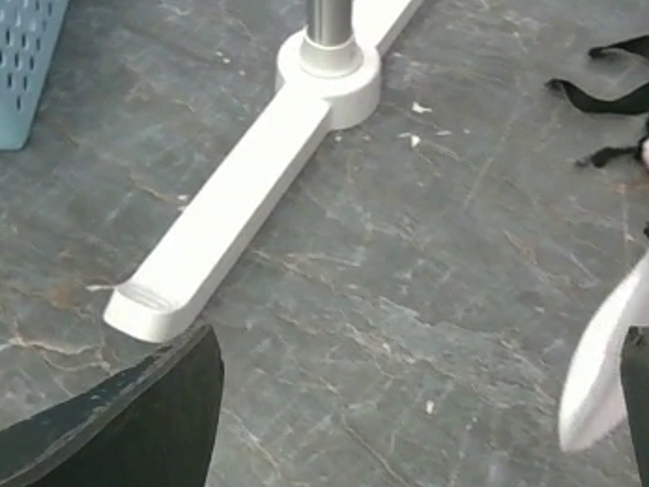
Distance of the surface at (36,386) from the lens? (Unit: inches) 14.6
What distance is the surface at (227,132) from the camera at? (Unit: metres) 0.455
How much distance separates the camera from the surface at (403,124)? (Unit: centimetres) 45.6
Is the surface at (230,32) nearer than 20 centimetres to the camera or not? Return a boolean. false
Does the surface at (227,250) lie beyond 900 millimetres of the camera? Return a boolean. false
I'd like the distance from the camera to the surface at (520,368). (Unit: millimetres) 366
